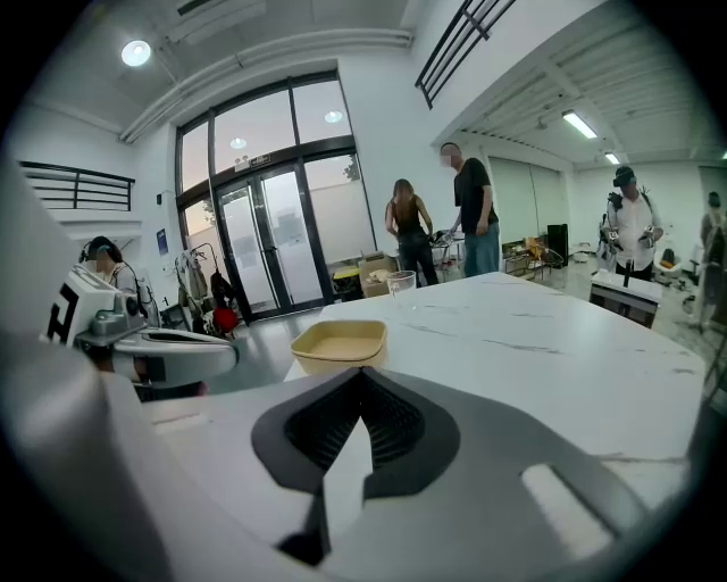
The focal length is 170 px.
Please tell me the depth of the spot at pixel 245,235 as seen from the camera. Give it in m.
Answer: 2.65 meters
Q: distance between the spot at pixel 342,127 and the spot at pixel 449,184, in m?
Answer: 2.14 meters
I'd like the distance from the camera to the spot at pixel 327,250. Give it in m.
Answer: 2.89 meters
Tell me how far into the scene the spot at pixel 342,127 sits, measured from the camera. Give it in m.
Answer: 2.39 meters
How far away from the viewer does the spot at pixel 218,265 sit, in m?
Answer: 2.67 meters
